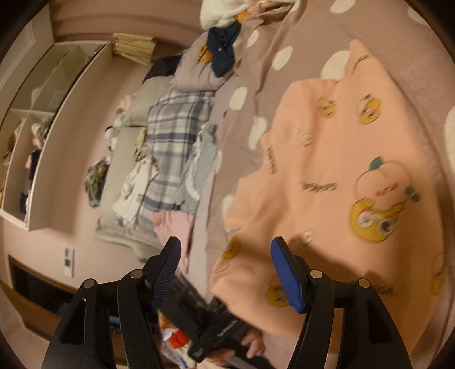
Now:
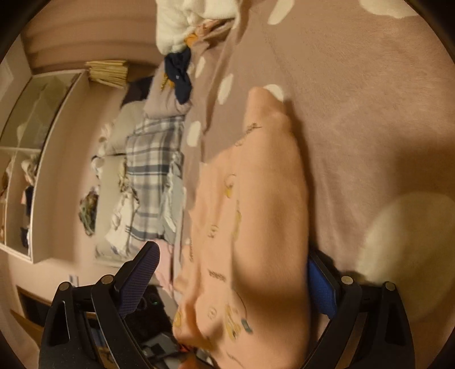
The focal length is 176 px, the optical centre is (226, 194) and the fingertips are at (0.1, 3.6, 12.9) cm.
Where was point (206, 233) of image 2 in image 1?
[299, 143]
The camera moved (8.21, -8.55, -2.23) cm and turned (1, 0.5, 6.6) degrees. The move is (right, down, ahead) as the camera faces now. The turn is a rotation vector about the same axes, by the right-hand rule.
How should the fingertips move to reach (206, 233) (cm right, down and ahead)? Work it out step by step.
Match in image 1: (299, 143)
Lens distortion: small
With the camera's turn undone = (299, 143) rotated by (-1, -0.5, -6.6) degrees = (291, 139)
Shift in y = 139 − 233 = -94 px
Pixels from centre = 139 − 194 = -55 px
Depth = (focal length × move down − pixels from centre × move ahead) / shift = (176 × (-8.55) − (-55) × (-2.23)) / (-94) = (-1504.8 − 122.65) / (-94) = -1627.45 / (-94) = 17.3 cm
Right of the camera = (x − centre x) × depth / focal length = (206 − 226) × 17.3 / 176 = -2.0 cm
Down from the camera = (y − centre y) × depth / focal length = (233 − 194) × 17.3 / 176 = 3.8 cm
Offset = (right, down, depth) − fingertips = (-2.0, 3.8, 17.3) − (0.1, 3.6, 12.9) = (-2.1, 0.2, 4.4) cm
Between the fingers? no
